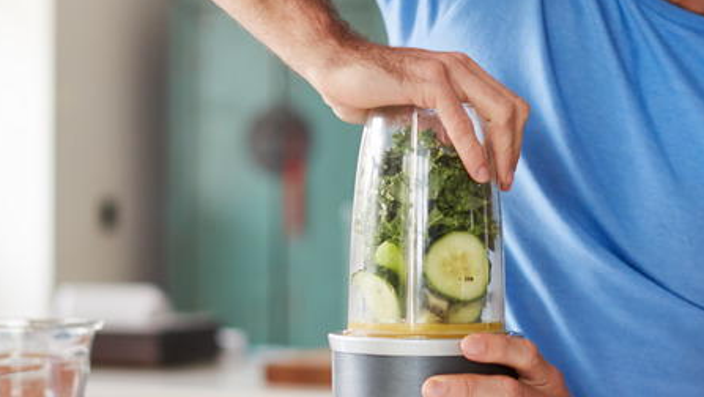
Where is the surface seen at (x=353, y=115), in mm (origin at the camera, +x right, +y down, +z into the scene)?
(1, -60, 1084)

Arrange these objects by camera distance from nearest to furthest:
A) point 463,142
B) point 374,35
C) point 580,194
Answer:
point 463,142
point 580,194
point 374,35

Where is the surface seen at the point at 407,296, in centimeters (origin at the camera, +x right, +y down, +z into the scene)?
(4, 7, 103)

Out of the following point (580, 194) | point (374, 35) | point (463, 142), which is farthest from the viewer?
point (374, 35)

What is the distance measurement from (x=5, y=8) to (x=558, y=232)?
14.0 ft

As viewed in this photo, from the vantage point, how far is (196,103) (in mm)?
5538

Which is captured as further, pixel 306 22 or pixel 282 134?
pixel 282 134

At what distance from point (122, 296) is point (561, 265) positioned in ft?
6.55

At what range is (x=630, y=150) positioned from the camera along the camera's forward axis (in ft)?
4.49

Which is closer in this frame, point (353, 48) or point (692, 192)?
point (353, 48)

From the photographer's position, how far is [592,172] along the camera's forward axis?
137cm

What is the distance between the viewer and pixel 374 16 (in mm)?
5166

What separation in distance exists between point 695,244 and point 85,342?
1.80ft

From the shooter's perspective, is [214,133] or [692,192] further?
[214,133]

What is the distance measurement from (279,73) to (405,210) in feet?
14.2

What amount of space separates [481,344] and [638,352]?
418 millimetres

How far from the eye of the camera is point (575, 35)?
4.57 feet

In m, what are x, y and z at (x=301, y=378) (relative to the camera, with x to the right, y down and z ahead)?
(-0.10, 0.35, 2.93)

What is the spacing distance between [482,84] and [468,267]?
0.13 metres

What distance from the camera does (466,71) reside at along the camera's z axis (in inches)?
41.3

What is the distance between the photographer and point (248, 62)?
17.8ft

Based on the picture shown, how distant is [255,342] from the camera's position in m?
5.50

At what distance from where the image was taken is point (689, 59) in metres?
1.40
